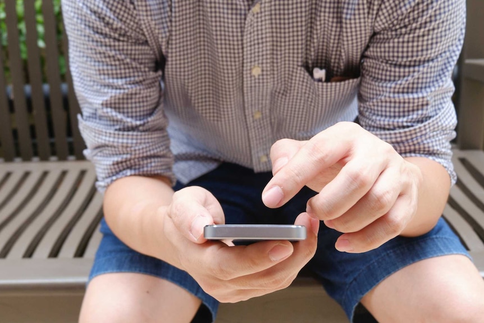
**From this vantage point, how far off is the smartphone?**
16.1in or so.

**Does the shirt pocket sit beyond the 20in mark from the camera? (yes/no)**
Yes

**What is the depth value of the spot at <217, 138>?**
Roughly 26.9in.

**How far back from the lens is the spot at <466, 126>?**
Approximately 33.8in.

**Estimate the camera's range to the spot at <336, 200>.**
Estimated at 17.0in.

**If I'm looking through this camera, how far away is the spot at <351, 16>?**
I'd say 23.3in.

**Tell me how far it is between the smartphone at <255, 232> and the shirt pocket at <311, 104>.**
About 10.5in.

